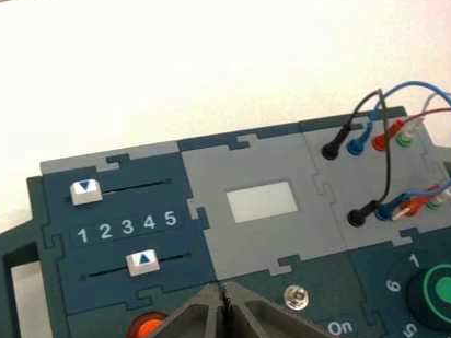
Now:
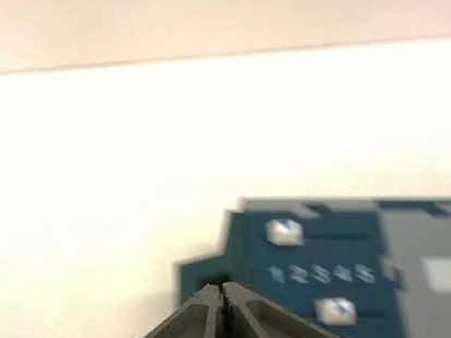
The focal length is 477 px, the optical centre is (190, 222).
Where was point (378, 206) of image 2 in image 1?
[177, 148]
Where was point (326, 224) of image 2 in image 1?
[126, 175]
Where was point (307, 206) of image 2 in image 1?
[106, 159]
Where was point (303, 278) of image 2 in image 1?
[106, 233]
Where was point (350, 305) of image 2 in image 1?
[154, 251]
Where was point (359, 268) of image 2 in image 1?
[161, 213]
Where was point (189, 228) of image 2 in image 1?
[7, 195]
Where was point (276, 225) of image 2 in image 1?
[73, 186]
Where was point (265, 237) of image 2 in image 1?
[67, 199]
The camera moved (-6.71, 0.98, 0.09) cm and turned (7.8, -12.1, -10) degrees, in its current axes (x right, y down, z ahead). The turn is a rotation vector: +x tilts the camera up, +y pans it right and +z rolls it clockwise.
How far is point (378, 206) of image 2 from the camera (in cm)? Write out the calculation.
Same point in image 1: (177, 148)
Lens distortion: small
Without the rotation = (177, 148) rotated by (-7.8, 12.1, 10) degrees = (286, 220)
Parallax in x = 286 - 378 = -92 px
Pixels from centre = 286 - 190 = 96 px
Depth = (focal length × move right - pixels from centre × move ahead) / parallax = (477 × (-6.71) - 96 × 0.09) / (-92) = (-3200.67 - 8.64) / (-92) = -3209.31 / (-92) = 34.9 cm
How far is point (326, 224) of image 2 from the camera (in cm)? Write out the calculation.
Same point in image 1: (126, 175)
Lens distortion: small
Without the rotation = (126, 175) rotated by (-7.8, 12.1, 10) degrees = (230, 239)
Parallax in x = 230 - 326 = -96 px
Pixels from centre = 230 - 190 = 40 px
Depth = (focal length × move right - pixels from centre × move ahead) / parallax = (477 × (-6.71) - 40 × 0.09) / (-96) = (-3200.67 - 3.6) / (-96) = -3204.27 / (-96) = 33.4 cm
